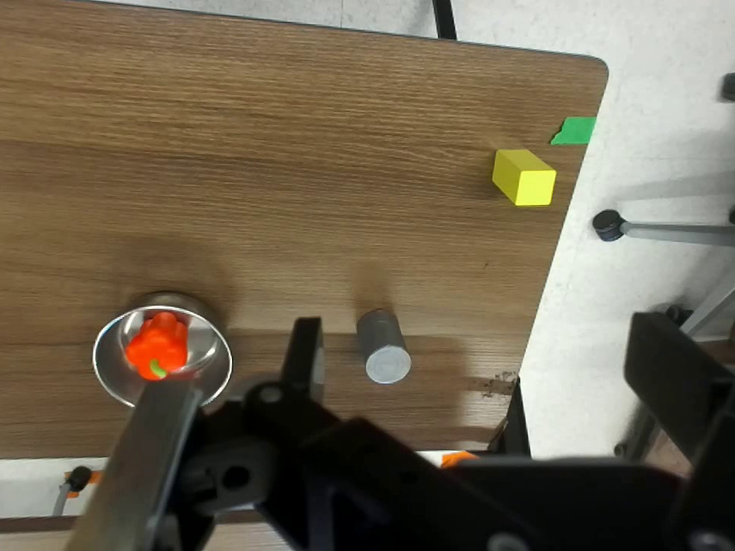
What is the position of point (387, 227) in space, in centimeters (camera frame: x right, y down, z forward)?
(1.8, -4.5, 52.8)

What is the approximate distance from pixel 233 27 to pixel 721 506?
0.441 meters

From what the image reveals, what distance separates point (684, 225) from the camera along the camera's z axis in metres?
1.305

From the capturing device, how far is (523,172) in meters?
0.457

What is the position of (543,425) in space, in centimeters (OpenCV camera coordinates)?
(53.6, 45.7, 169.3)

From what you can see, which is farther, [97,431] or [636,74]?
[636,74]

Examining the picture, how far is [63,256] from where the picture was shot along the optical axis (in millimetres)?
500

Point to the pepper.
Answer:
(158, 347)

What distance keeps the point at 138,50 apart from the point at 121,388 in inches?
11.52

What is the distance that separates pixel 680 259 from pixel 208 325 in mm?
1314

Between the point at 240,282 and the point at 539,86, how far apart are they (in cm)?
32.2

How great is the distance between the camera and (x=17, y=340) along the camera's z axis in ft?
1.758

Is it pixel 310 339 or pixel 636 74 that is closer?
pixel 310 339

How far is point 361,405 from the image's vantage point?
635 millimetres

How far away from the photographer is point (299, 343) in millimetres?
140

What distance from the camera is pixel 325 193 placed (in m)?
0.502

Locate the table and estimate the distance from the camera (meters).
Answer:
(269, 192), 0.496 meters

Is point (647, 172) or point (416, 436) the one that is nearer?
point (416, 436)

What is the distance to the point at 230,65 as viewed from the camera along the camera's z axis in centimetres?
44.0
